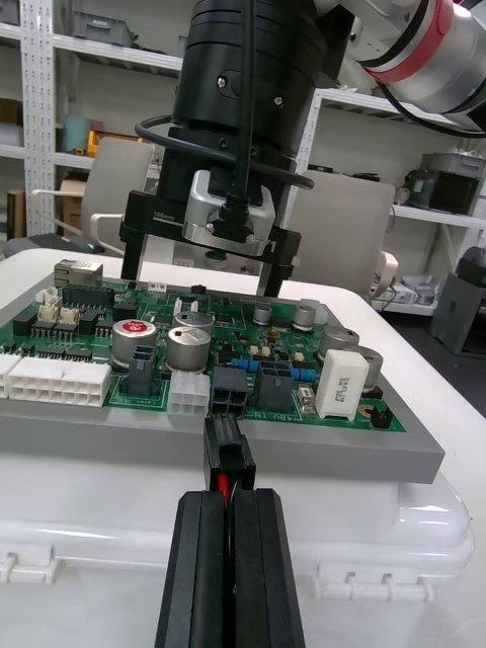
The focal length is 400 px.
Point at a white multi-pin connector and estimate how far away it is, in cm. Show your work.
Pixel: (29, 379)
Edge pixels: (56, 402), (59, 360)
Apparent size = √((59 - 56)² + (402 - 360)²) = 42 px
Actual size ≈ 1.6 cm
Distance from the camera = focal length · actual size / apparent size = 400 · 1.6 / 42 = 15.2 cm
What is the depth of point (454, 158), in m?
2.494
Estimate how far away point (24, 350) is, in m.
0.172
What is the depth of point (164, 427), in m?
0.138
